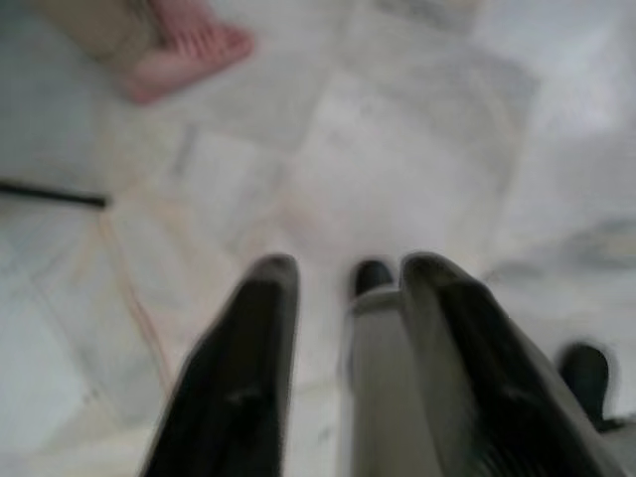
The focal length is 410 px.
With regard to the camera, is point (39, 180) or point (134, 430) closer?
point (134, 430)

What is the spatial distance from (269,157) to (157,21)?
309 millimetres

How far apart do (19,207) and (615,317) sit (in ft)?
3.654

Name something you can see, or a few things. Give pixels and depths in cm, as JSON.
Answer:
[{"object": "pink slipper", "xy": [190, 51], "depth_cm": 70.1}]

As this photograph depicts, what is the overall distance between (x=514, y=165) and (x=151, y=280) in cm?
61.8

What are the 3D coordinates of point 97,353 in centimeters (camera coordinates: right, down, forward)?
(-38.8, 19.6, 69.0)

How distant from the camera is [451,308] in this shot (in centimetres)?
7.0

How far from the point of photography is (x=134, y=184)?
2.563 ft

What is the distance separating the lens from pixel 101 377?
685 millimetres

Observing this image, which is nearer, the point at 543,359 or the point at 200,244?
the point at 543,359

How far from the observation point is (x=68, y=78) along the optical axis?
34.36 inches

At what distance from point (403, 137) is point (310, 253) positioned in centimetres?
23.7

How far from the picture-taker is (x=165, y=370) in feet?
2.185

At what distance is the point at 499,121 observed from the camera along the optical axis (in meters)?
0.628

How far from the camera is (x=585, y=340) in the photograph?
0.580 metres

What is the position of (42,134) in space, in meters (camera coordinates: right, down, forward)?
(-0.615, -0.229, 0.875)

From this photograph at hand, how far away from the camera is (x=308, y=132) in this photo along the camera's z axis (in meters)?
0.667
